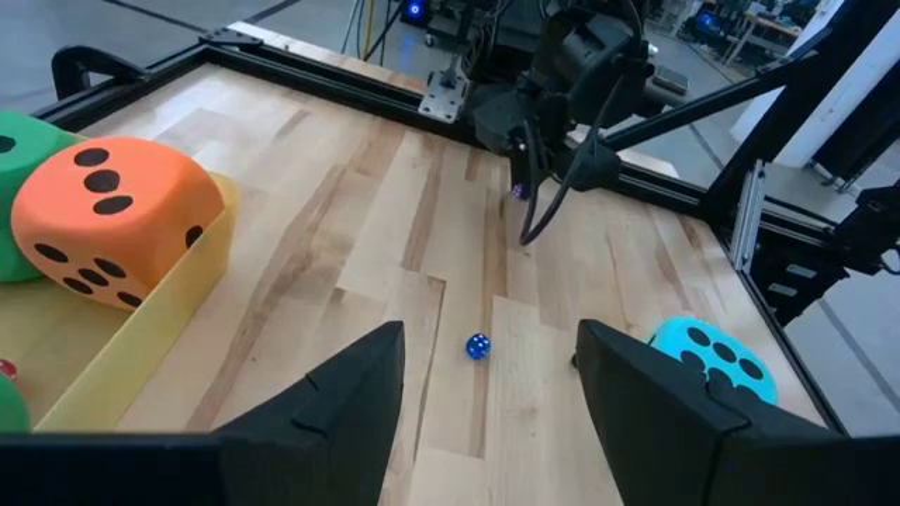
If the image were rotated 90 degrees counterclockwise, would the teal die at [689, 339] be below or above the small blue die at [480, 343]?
above

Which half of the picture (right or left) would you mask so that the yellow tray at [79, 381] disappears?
left

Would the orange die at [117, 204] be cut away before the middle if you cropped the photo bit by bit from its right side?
no

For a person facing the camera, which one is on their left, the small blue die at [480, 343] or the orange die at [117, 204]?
the small blue die

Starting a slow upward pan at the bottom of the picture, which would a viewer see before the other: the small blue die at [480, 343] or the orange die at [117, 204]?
the small blue die

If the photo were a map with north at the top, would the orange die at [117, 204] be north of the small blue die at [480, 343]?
yes

